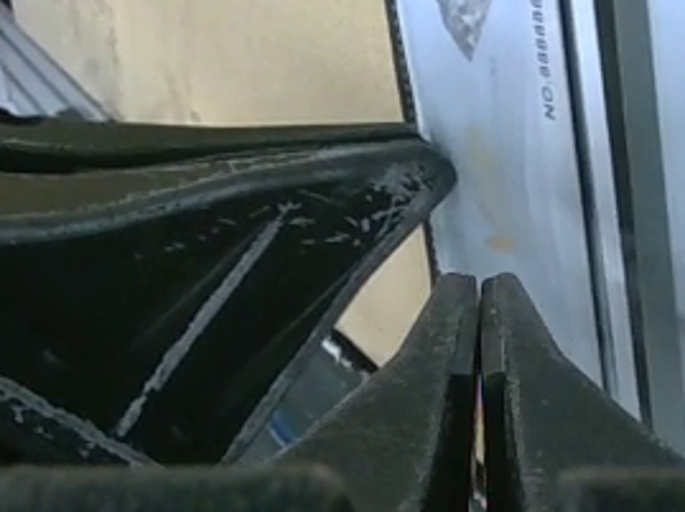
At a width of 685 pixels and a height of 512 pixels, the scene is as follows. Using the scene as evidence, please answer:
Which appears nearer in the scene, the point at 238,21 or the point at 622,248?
the point at 622,248

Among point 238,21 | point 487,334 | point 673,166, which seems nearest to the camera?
point 487,334

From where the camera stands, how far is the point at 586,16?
0.144 meters

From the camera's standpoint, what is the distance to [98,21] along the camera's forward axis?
481 mm

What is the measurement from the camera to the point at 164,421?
197 mm

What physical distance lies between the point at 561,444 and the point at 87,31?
462 millimetres

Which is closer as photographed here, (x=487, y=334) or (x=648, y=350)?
(x=487, y=334)

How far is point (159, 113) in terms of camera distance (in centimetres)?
43.1

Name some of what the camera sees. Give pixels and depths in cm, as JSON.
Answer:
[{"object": "VIP card", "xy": [500, 100], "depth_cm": 17.5}]

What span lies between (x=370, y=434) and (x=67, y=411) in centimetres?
10.9

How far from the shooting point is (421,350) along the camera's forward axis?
0.110 metres

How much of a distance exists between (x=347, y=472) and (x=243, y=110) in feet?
0.876

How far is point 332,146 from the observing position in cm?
19.7

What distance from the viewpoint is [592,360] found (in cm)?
17.6

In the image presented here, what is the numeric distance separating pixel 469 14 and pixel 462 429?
0.106 meters

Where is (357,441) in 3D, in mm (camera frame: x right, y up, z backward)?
(2, -16, -86)

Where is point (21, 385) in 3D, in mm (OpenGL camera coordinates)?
(-53, -21, -177)

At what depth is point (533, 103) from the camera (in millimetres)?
165
